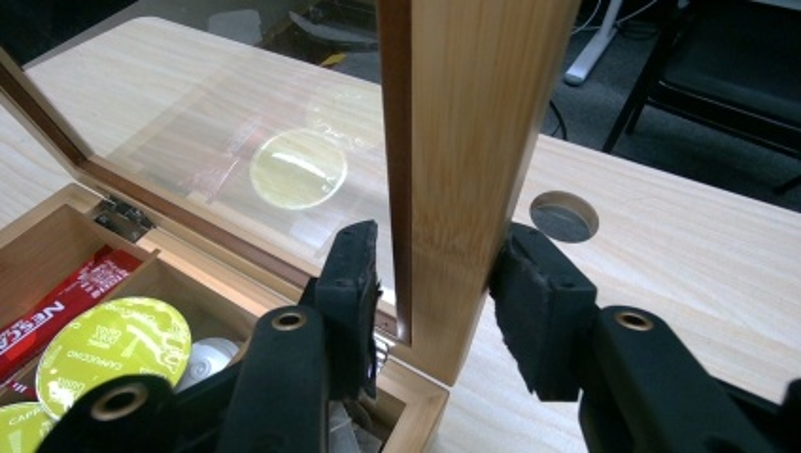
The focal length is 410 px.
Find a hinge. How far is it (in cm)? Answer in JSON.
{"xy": [121, 218], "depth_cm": 20.9}
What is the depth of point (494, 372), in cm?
23.3
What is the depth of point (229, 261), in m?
0.188
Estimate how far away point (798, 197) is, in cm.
115.6
